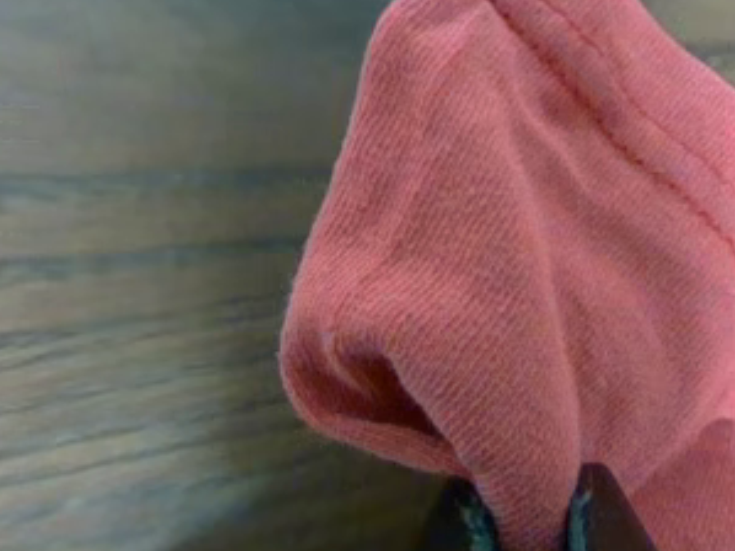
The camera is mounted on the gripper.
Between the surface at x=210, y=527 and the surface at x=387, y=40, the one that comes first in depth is the surface at x=387, y=40.
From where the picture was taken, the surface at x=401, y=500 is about 14.9 centimeters away.
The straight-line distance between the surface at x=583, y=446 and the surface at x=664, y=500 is 1.8 centimeters.
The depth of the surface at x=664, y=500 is 11.0 centimeters.
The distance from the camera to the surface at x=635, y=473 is 10.7 centimeters.
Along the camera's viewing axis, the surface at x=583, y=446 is 10.3 centimeters out.
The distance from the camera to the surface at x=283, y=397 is 15.2 centimeters.
